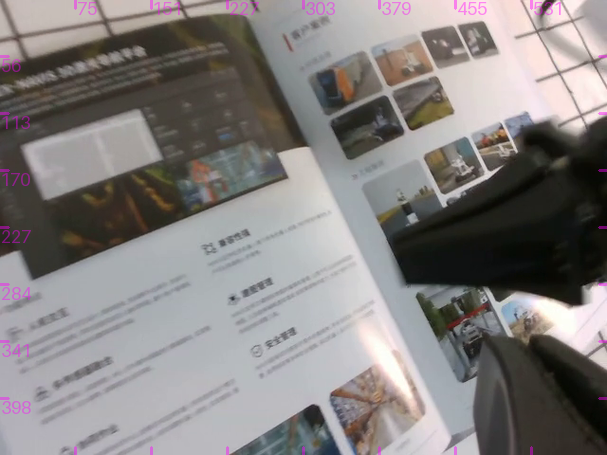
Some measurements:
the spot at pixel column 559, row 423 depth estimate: 79 millimetres
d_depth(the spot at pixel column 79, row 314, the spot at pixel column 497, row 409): 173 millimetres
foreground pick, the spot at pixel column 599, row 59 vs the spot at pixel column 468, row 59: the spot at pixel column 468, row 59
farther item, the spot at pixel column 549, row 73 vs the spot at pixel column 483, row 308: the spot at pixel column 549, row 73
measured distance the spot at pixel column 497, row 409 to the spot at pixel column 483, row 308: 269 millimetres
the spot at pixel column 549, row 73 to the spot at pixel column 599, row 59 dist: 65 millimetres
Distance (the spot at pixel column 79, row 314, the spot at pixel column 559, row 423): 240 millimetres
